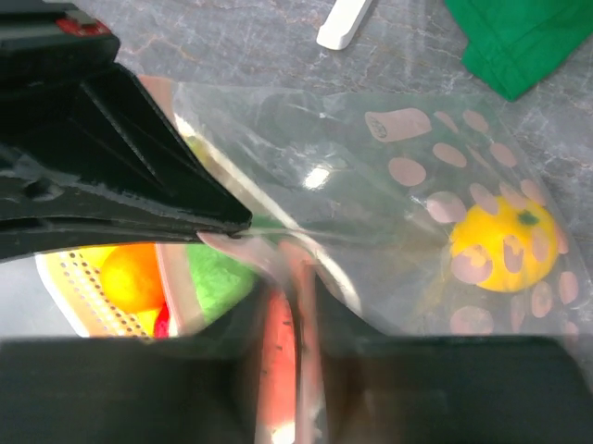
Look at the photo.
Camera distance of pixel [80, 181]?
~0.104m
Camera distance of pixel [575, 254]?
~0.323m
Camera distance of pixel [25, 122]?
~0.108m
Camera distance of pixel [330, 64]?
~0.407m
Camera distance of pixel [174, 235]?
~0.139m
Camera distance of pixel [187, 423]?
~0.052m
